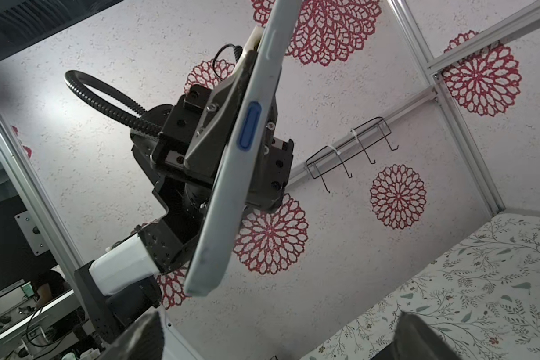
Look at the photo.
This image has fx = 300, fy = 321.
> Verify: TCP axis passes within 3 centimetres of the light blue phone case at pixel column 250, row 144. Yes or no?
No
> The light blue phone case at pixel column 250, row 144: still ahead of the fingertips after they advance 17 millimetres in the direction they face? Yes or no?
Yes
